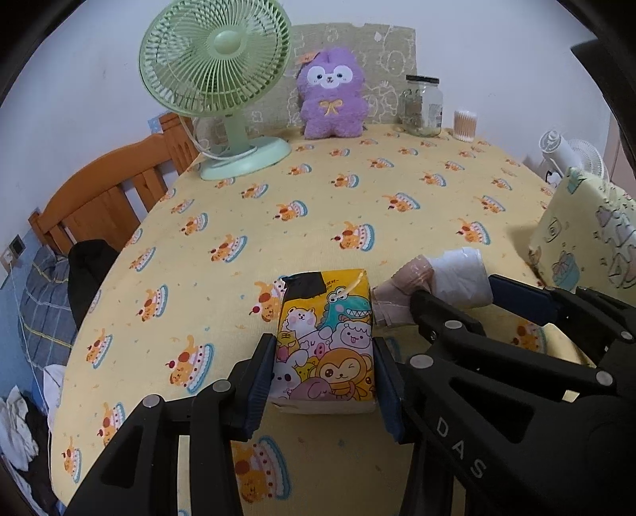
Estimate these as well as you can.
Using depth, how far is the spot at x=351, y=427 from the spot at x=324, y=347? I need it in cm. 4.8 cm
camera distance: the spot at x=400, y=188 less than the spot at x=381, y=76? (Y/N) Y
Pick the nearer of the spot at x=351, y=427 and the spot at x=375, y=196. The spot at x=351, y=427
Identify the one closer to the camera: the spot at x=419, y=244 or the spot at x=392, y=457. The spot at x=392, y=457
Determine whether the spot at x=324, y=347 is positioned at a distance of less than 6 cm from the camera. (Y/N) N
